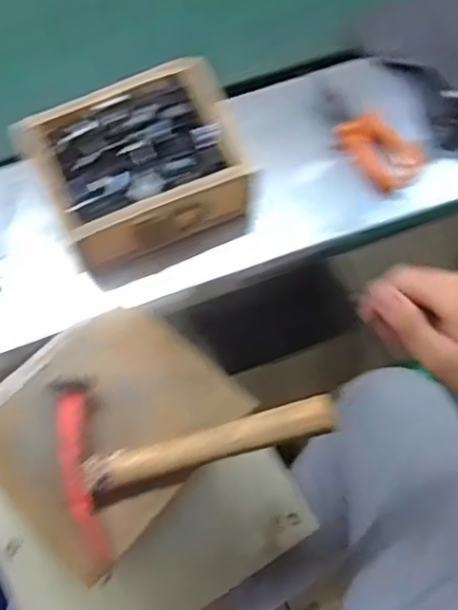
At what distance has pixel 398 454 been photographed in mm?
619

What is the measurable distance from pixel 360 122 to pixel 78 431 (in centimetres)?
39.0

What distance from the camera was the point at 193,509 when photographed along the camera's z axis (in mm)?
562

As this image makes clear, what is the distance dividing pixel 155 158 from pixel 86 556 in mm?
346

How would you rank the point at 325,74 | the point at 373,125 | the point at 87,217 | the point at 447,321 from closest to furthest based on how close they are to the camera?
1. the point at 447,321
2. the point at 87,217
3. the point at 373,125
4. the point at 325,74

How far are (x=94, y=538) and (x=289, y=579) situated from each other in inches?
14.36

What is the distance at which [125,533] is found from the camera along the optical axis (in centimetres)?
44.1

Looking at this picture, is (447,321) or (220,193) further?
(220,193)

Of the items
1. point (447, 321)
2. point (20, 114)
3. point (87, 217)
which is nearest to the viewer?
point (447, 321)

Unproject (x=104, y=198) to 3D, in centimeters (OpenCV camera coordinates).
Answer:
(-11.0, -9.4, 53.7)

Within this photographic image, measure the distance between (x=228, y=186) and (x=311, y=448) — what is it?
301 mm

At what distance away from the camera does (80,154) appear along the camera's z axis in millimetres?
567

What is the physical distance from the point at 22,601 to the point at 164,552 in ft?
0.481

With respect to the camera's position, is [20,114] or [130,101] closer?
[130,101]

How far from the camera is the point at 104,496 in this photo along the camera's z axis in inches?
16.94

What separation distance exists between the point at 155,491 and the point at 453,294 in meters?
0.257

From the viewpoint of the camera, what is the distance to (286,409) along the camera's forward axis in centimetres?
46.8

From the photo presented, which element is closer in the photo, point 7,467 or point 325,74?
point 7,467

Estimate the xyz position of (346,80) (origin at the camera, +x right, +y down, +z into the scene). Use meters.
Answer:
(0.124, -0.239, 0.659)

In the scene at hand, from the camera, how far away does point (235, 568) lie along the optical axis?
56.1 centimetres

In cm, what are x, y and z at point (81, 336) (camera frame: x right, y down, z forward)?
(-12.1, 2.6, 49.4)

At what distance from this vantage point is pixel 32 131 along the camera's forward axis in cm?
55.5

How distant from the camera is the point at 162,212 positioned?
0.548 m
